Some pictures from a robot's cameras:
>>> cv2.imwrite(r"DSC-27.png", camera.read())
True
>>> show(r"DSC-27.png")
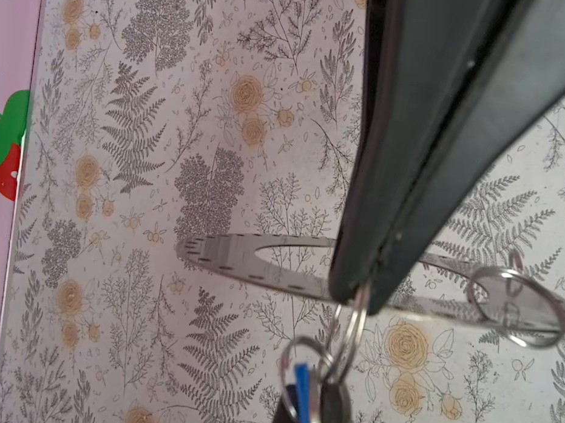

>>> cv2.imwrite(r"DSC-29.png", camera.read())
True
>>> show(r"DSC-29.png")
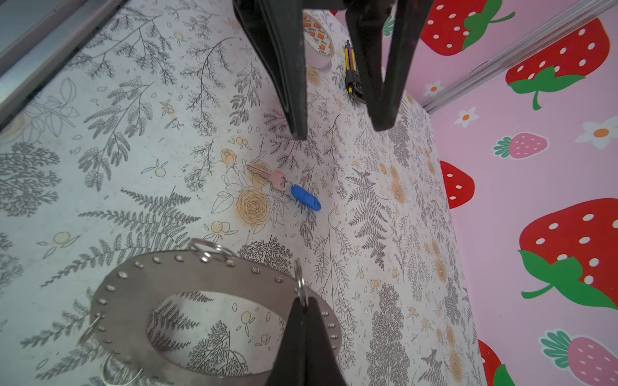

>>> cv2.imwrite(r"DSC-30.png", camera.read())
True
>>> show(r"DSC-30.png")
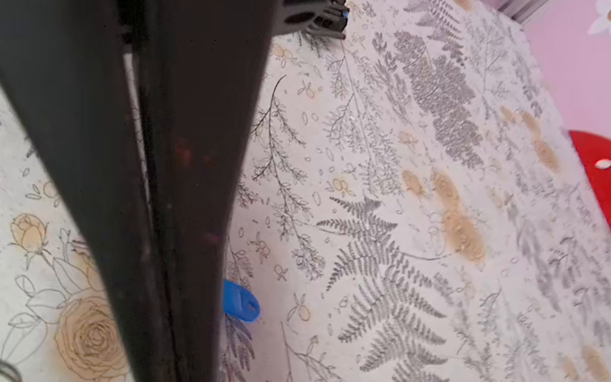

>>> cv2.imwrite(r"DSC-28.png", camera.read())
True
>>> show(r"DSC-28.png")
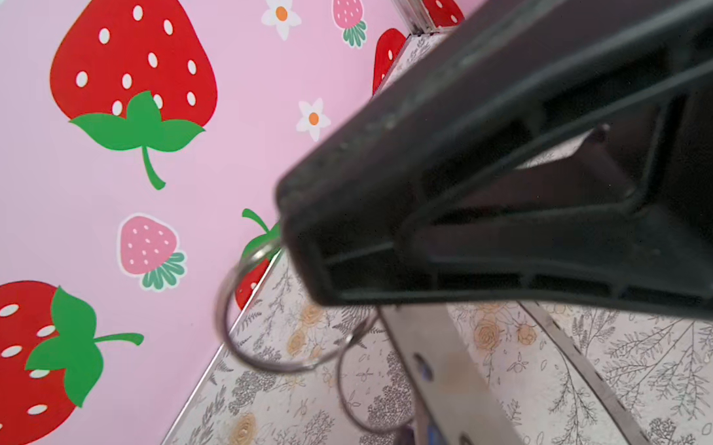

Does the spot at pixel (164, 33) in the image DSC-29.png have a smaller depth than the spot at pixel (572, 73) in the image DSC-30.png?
Yep.

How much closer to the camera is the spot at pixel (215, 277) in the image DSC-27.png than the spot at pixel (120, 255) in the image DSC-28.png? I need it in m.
0.124

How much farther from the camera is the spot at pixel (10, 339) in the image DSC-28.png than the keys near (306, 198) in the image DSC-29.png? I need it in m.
0.256

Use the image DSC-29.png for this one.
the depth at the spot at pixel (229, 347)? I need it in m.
0.182

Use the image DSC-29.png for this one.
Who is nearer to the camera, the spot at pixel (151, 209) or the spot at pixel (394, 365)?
spot at pixel (151, 209)

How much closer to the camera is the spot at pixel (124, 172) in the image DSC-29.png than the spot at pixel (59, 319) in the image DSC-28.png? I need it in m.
0.377

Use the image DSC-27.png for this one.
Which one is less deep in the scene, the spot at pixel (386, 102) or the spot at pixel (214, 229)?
spot at pixel (386, 102)

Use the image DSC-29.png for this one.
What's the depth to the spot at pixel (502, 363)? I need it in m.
0.428

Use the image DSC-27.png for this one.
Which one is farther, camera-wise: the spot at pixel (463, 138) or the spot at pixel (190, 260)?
spot at pixel (190, 260)

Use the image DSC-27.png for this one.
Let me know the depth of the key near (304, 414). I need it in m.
0.080

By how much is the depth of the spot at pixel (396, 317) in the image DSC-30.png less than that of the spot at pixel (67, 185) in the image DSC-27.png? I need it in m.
0.191

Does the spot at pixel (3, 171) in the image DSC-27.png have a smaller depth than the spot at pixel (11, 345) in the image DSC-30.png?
Nope.

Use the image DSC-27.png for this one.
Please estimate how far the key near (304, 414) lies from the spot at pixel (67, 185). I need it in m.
0.552

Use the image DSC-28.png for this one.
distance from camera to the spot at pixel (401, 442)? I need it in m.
0.090

